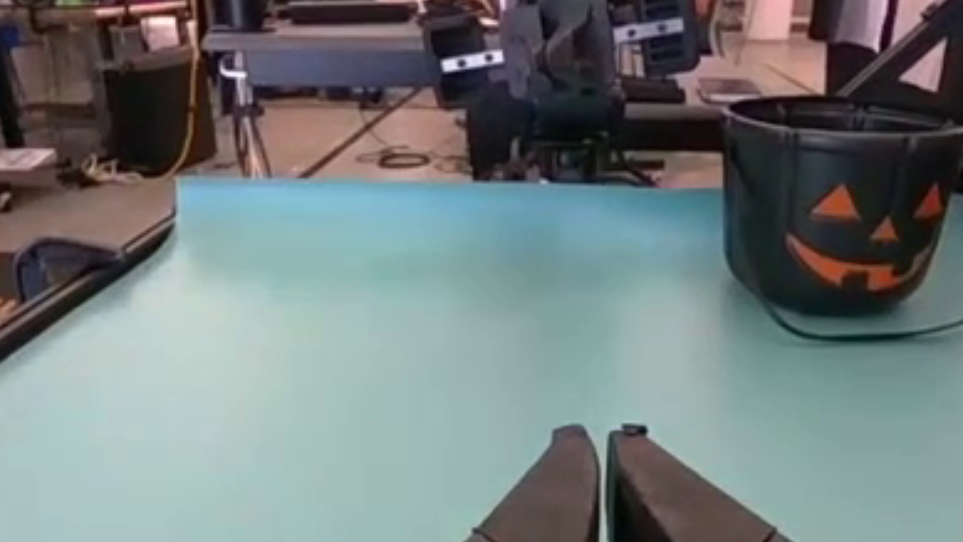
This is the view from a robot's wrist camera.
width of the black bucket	144 millimetres
